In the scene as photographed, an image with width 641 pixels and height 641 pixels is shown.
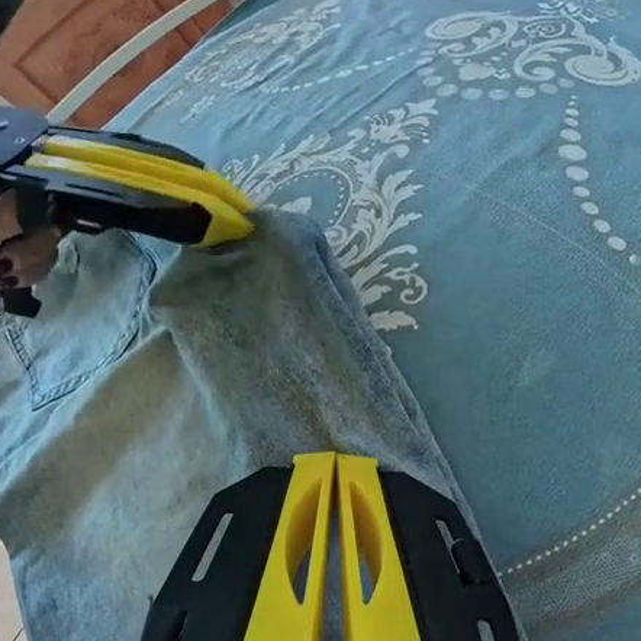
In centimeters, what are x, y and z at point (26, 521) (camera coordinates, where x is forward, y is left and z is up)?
(26.1, 25.2, -14.6)

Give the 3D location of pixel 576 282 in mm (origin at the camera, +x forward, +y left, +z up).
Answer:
(226, -152, 33)

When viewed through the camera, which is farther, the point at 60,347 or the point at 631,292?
the point at 60,347

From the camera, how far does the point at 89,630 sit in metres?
0.20

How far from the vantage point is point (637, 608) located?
12.2 centimetres

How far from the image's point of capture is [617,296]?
212mm

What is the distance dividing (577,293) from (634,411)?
7.7cm

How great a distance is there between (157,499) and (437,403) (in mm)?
187

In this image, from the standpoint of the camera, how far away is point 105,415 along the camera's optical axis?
28.6cm

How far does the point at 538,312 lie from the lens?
0.739 feet

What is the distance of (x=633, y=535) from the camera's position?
0.468 feet

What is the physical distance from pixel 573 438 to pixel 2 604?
1923 millimetres

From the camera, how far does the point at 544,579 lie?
0.15 meters

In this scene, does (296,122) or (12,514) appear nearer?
(12,514)

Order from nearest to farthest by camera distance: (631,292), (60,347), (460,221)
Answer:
1. (631,292)
2. (460,221)
3. (60,347)

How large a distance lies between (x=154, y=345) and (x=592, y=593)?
321 mm

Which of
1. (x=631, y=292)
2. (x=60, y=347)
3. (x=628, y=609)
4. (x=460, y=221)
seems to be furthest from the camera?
(x=60, y=347)

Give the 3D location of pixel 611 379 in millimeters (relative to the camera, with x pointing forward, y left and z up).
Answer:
(189, -156, -20)

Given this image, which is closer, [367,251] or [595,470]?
[595,470]

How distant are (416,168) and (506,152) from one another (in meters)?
0.07

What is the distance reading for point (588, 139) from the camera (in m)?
0.28

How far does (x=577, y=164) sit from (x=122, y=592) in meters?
0.45

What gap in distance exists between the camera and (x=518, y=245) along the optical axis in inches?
10.02
